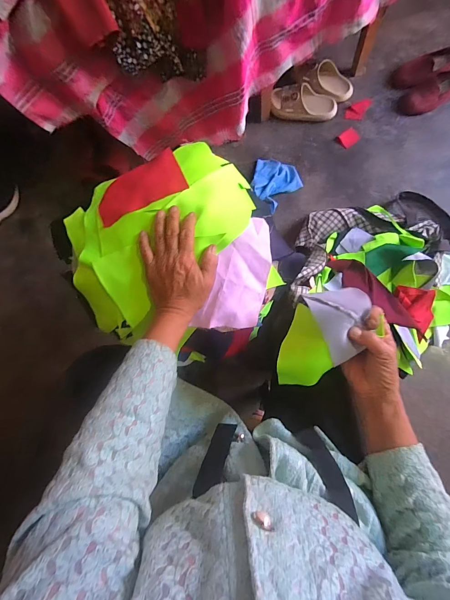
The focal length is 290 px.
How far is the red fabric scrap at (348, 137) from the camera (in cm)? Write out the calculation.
Edges: (339, 145), (356, 131)
True size: about 7.0 cm
Apparent size = sqrt((356 - 339)^2 + (145 - 131)^2) = 22 px
Distance = focal length * true size / apparent size = 290 * 7.0 / 22 = 92.3 cm
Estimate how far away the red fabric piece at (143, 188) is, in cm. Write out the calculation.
Edges: (99, 211), (181, 170)
True size: about 14.3 cm
Apparent size = sqrt((181 - 99)^2 + (211 - 170)^2) = 92 px
Distance = focal length * true size / apparent size = 290 * 14.3 / 92 = 45.1 cm
